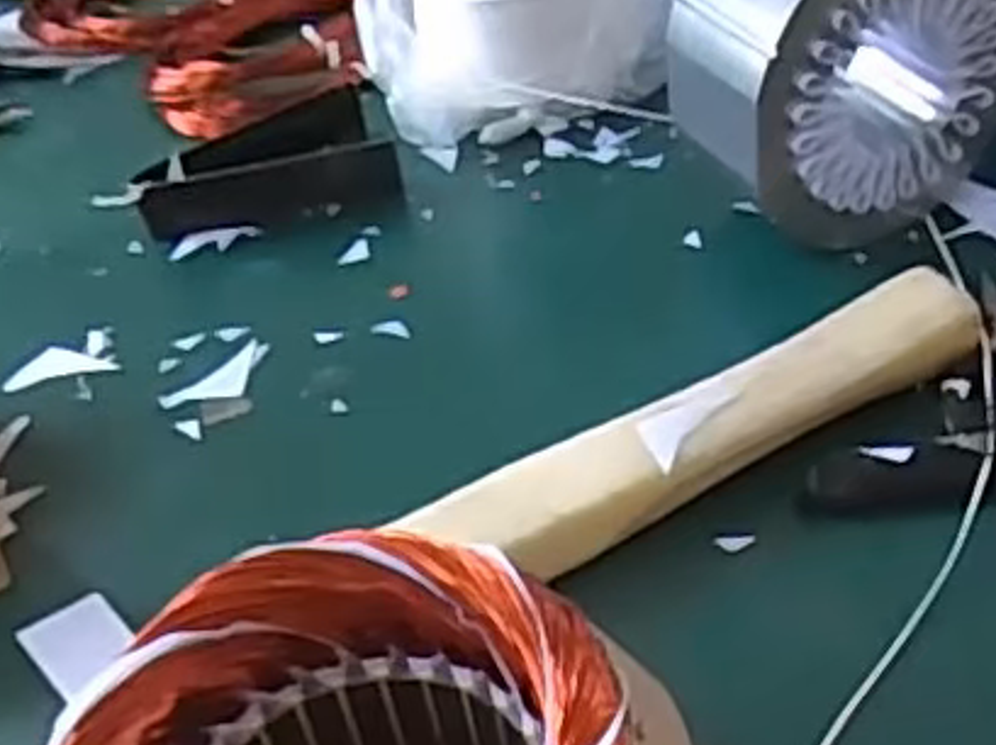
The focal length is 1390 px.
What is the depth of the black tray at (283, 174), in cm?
71.7
